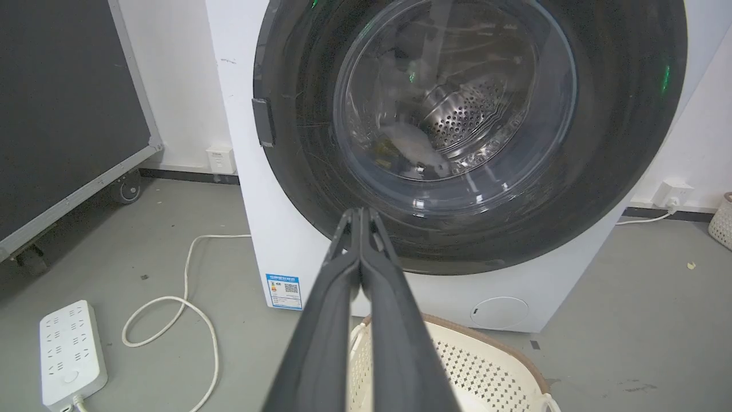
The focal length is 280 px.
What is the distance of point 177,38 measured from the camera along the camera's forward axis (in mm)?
853

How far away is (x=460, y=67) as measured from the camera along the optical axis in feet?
1.185

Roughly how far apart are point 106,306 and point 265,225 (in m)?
0.528

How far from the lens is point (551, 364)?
0.580 m

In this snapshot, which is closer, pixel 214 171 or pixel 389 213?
pixel 389 213

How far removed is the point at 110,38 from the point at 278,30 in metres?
0.879

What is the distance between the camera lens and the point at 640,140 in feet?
1.015

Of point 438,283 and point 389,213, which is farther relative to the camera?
point 438,283

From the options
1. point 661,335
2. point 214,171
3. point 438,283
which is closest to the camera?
point 438,283

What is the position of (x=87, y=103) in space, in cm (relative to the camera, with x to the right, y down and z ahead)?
(-78.8, -27.5, 75.5)

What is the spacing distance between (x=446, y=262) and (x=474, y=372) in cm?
23.3

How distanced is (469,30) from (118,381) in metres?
0.847

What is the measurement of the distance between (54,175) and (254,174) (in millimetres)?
684

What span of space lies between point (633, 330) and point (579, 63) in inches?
27.94

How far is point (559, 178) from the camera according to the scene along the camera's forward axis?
36.2 centimetres

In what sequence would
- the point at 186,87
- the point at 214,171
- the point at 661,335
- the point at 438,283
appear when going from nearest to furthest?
the point at 438,283 < the point at 661,335 < the point at 186,87 < the point at 214,171

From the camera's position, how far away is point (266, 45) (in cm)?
31.7

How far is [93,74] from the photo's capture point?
76.1cm

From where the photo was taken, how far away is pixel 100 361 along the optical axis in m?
0.531

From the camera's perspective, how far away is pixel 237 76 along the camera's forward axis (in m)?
0.359

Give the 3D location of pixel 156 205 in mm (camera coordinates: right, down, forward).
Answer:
(-769, 23, 1016)

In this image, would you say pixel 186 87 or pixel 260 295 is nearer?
pixel 260 295

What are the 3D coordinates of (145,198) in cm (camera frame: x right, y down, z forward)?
(-84.4, -0.3, 105.4)
